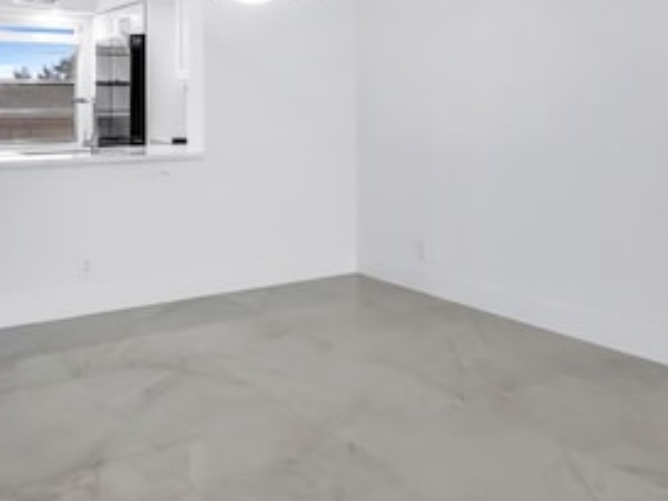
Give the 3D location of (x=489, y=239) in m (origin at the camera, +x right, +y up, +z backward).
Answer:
(1.02, 0.09, -5.52)

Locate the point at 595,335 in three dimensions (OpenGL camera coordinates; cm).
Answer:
(149, -47, -487)

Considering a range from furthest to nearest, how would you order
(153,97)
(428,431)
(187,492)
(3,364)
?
(153,97), (3,364), (428,431), (187,492)

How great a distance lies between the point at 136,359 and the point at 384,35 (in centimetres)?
310

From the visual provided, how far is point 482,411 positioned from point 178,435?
52.6 inches

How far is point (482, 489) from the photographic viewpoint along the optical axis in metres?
3.08

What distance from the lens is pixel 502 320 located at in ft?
17.6

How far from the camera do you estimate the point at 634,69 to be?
14.7 ft

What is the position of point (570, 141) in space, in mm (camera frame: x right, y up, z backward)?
(1391, 649, -4876)

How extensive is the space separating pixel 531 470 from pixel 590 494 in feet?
0.84

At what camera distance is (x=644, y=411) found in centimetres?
385

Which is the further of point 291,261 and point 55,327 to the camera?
point 291,261

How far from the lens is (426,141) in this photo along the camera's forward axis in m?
5.93

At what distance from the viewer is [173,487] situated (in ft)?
10.1

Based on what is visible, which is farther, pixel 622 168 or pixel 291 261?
pixel 291 261

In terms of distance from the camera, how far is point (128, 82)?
8.74m

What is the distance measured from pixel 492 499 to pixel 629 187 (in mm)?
2260

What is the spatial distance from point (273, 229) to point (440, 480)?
3.38 meters

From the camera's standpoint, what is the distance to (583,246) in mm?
4902

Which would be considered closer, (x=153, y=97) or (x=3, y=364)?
(x=3, y=364)

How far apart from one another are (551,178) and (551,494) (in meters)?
2.43

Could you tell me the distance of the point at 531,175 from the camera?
516cm

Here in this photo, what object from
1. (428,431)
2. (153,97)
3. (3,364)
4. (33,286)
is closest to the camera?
(428,431)
